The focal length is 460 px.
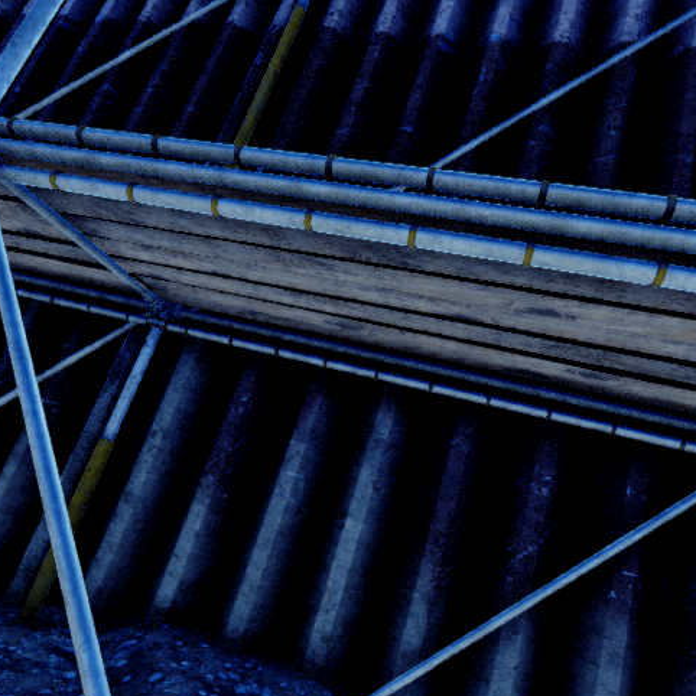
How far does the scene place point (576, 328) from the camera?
1.98m

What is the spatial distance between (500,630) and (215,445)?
2.06 metres

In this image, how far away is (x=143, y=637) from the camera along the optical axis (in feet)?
8.29

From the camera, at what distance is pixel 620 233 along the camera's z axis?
1315 millimetres

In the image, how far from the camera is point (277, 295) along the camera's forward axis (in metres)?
2.64

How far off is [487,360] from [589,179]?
5.79 feet

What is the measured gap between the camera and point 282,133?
160 inches

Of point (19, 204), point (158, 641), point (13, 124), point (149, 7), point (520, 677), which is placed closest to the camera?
point (13, 124)

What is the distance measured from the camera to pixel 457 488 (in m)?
2.65

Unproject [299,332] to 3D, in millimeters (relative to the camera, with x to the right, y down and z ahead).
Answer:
(-343, -94, 3434)

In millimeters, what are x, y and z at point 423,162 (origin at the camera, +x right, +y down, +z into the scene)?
(618, -1455, 3815)

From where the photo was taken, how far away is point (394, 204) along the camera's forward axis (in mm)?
1522

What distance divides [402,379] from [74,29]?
5357mm

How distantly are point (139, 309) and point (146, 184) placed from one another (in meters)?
1.95

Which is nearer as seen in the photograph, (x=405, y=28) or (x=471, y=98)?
(x=471, y=98)

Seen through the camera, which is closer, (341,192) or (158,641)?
(341,192)

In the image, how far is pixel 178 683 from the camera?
6.94 ft

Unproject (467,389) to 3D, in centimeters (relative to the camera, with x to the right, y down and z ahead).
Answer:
(76, 27, 288)

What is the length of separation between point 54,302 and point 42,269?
247 mm

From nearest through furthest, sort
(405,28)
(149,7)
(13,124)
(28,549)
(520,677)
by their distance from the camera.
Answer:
(13,124) → (520,677) → (28,549) → (405,28) → (149,7)

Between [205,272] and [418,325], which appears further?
[205,272]

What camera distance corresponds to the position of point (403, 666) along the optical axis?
2.34m

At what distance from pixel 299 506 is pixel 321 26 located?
4264mm
